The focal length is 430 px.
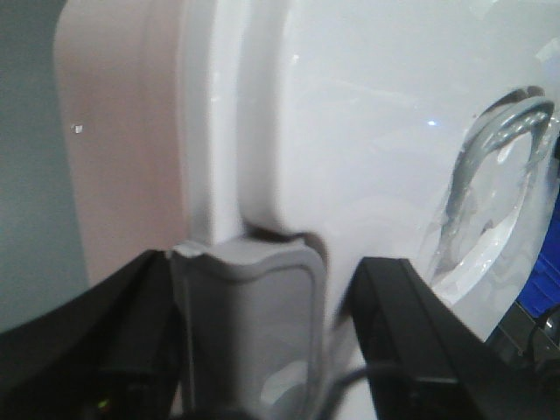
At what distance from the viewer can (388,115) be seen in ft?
0.352

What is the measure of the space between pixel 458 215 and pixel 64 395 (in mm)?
156

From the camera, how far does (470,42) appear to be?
0.126m

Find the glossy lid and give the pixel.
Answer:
[368,132]

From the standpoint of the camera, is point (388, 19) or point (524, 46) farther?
point (524, 46)

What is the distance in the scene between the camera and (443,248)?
18.2 cm

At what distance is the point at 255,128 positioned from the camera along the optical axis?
0.082 m

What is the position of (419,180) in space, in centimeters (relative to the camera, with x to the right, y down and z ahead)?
(4.5, -0.3, 13.0)

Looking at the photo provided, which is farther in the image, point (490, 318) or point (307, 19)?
point (490, 318)

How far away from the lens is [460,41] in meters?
0.122

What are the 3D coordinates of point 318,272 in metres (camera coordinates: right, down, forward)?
(0.011, 0.019, 0.098)

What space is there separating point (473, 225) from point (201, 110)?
0.521 ft

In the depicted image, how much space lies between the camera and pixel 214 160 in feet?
0.275

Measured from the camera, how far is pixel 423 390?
6.9cm

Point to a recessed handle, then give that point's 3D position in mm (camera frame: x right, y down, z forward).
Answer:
[500, 174], at (101, -7, 191)

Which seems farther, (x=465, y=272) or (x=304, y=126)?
(x=465, y=272)

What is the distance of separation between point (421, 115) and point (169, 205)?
0.072 metres

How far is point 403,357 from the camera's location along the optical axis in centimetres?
7.5

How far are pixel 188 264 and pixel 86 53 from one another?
5.2cm

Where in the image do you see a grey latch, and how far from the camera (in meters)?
(250, 325), 0.089 meters
